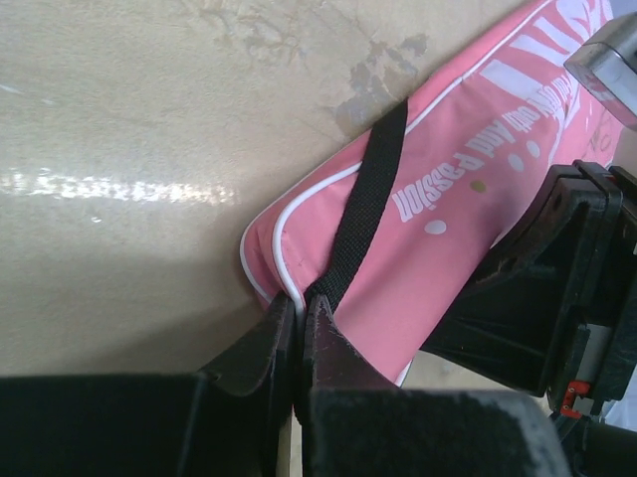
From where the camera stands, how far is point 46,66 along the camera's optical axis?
0.380 feet

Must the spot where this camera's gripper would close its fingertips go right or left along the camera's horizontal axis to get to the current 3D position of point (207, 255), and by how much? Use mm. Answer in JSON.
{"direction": "left", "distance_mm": 38}

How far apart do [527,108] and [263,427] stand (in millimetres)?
279

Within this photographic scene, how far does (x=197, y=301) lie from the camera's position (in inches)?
5.83

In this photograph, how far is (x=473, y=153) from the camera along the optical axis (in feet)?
0.748

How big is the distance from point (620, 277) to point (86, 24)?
0.206 m

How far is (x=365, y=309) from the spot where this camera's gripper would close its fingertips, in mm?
28

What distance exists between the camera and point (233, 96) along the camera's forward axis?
0.159 metres

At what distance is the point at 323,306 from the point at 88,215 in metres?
0.082

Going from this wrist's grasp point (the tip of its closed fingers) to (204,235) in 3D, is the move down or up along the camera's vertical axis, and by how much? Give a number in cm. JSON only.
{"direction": "up", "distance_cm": 2.7}

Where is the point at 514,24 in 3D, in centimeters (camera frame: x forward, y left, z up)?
(31.8, -15.7, 18.1)

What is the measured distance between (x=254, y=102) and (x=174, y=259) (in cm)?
7.5

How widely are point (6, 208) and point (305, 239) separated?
0.093 m

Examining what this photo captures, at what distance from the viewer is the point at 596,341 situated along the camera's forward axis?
0.151 meters

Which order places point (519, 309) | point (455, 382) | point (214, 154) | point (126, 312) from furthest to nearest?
point (455, 382)
point (519, 309)
point (214, 154)
point (126, 312)

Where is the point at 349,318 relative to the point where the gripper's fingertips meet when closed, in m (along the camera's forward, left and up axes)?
(0.007, -0.018, -0.006)

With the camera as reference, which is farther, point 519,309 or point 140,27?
point 519,309

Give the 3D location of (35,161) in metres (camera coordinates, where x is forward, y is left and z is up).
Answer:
(0.114, 0.086, 0.024)

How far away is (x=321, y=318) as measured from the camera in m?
0.118

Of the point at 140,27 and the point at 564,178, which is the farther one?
the point at 564,178

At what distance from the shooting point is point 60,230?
118mm

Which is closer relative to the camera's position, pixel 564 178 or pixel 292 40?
pixel 564 178

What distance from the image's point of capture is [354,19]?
0.692 ft

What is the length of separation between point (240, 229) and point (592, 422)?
485mm

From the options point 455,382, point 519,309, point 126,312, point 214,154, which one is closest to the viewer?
point 126,312

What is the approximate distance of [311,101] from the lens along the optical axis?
18.9cm

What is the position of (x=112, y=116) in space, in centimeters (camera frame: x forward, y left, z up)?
(12.8, 7.1, 4.2)
